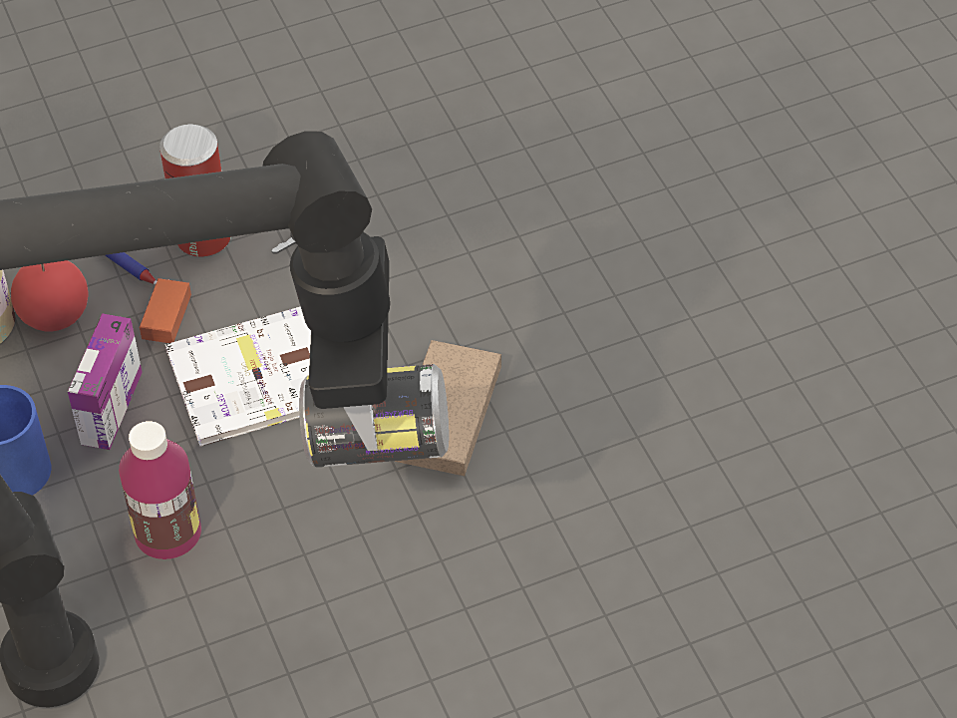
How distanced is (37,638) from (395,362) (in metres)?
0.448

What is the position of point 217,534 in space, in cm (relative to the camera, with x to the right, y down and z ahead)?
(-22.6, 15.2, 188.6)

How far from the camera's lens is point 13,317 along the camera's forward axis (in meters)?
2.027

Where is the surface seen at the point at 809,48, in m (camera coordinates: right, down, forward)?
(0.345, -0.323, 2.262)

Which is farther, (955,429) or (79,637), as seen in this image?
(955,429)

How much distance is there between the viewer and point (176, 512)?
1825mm

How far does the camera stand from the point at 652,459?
193.1cm

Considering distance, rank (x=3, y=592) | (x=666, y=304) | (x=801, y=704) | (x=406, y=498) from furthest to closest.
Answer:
1. (x=666, y=304)
2. (x=406, y=498)
3. (x=801, y=704)
4. (x=3, y=592)

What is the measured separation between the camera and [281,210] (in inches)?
58.92

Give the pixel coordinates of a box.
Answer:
(105, 381)

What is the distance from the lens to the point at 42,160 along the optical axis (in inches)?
85.55

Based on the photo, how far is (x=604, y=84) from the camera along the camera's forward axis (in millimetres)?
2232

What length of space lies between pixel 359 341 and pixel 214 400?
0.389 metres

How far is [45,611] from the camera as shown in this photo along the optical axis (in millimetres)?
1703

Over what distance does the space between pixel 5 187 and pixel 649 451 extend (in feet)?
2.303

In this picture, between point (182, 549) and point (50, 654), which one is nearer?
point (50, 654)

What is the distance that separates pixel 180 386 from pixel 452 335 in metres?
0.255

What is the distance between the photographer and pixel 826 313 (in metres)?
2.035

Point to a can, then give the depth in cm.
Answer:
[395,422], 169.4 cm
